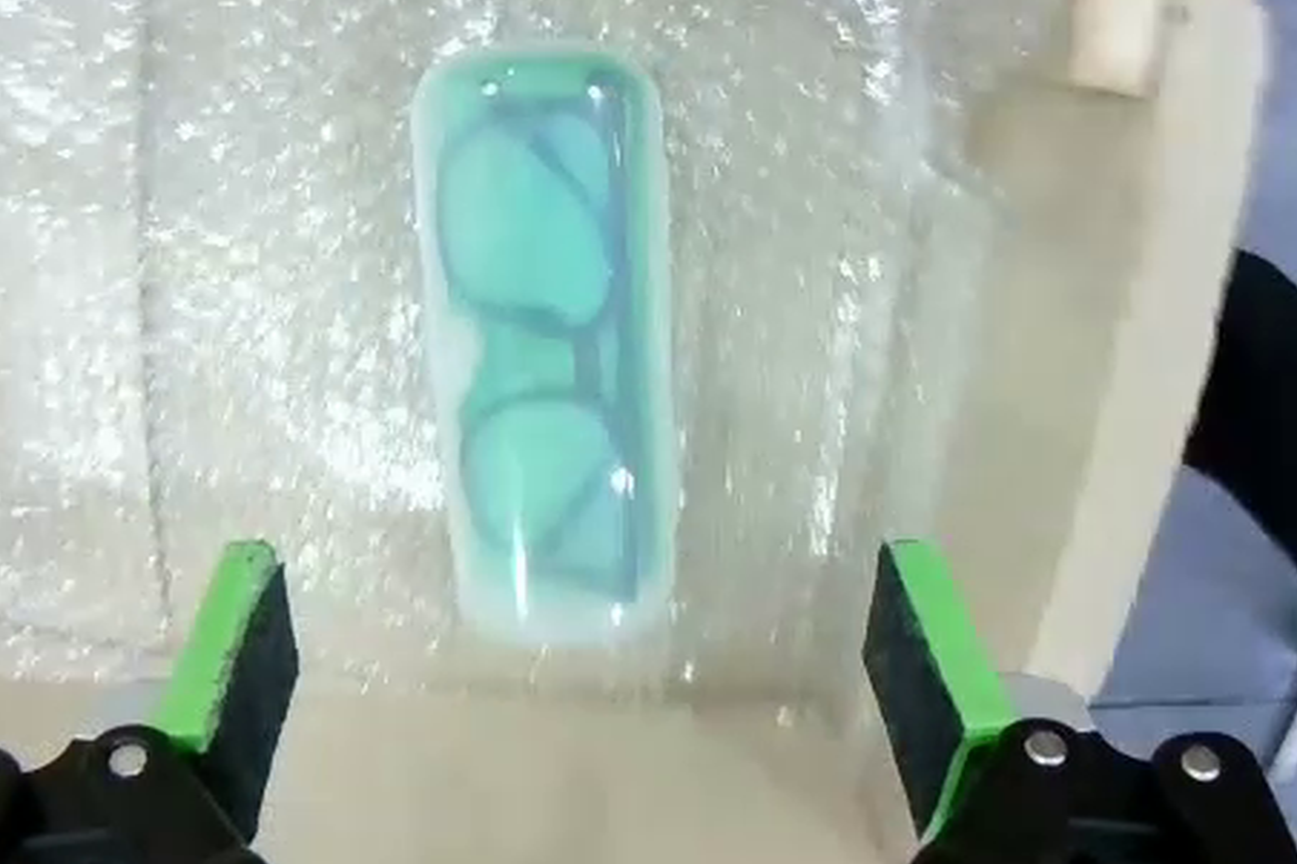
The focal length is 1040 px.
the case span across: 0.060 m.
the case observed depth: 0.259 m.
